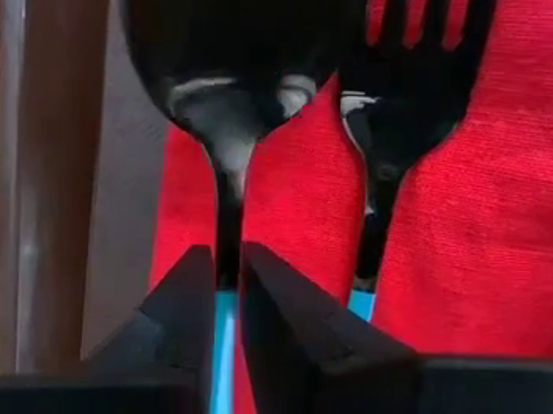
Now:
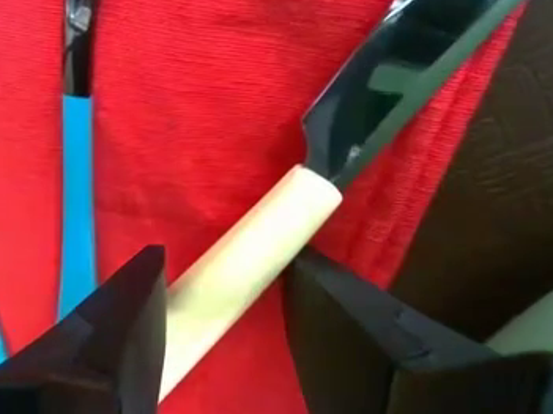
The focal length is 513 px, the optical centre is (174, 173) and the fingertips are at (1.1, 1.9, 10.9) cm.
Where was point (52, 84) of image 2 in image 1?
[342, 280]
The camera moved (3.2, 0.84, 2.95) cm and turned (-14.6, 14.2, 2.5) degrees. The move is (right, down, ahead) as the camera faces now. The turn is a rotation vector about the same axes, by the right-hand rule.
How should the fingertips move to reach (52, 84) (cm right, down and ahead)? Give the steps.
Match in image 1: (342, 280)
Lens distortion: small
Corrected for the turn = (342, 280) rotated by (14.6, -14.2, -2.5) degrees = (208, 141)
Parallax in x = 208 - 52 = 156 px
Pixels from centre = 208 - 174 = 34 px
Depth = (focal length * move right - pixels from centre * move ahead) / parallax = (513 * 3.2 - 34 * 2.95) / 156 = (1641.6 - 100.3) / 156 = 1541.3 / 156 = 9.9 cm
Right of the camera = (x - centre x) * depth / focal length = (52 - 174) * 9.9 / 513 = -2.4 cm
Down from the camera = (y - centre y) * depth / focal length = (84 - 173) * 9.9 / 513 = -1.7 cm
From the fingertips = (right, down, depth) - fingertips = (-2.4, -1.7, 9.9) - (1.1, 1.9, 10.9) = (-3.5, -3.6, -1.0) cm
Between the fingers? no
